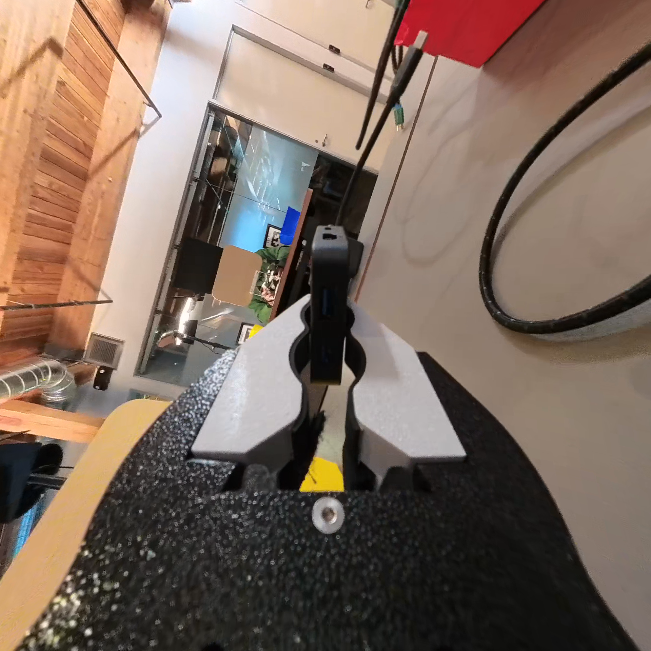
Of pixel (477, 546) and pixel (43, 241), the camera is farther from pixel (43, 241).
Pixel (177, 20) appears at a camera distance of 3.31 m.
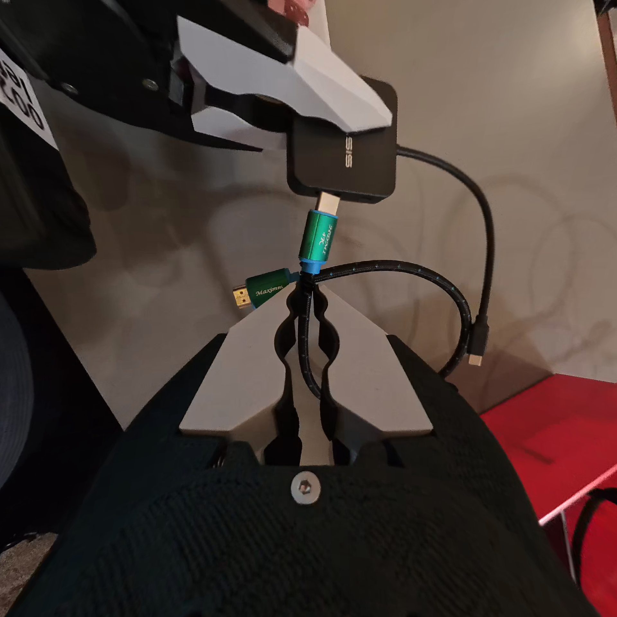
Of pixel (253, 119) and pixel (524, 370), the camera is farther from pixel (524, 370).
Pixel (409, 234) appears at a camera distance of 0.24 m.
